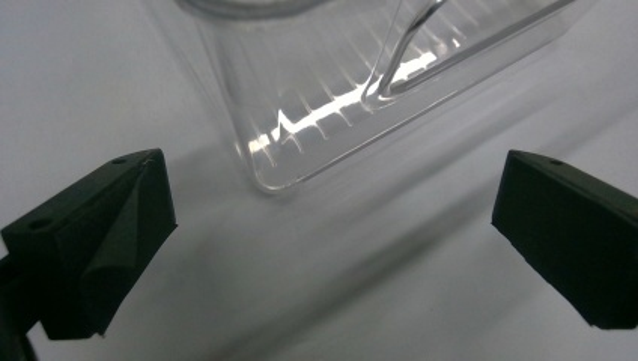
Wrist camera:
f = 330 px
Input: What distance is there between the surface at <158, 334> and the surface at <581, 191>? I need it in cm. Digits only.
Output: 11.3
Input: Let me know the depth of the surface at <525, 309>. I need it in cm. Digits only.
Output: 10.6
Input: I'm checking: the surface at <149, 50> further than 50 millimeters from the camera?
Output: Yes
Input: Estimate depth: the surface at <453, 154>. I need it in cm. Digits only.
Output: 12.2
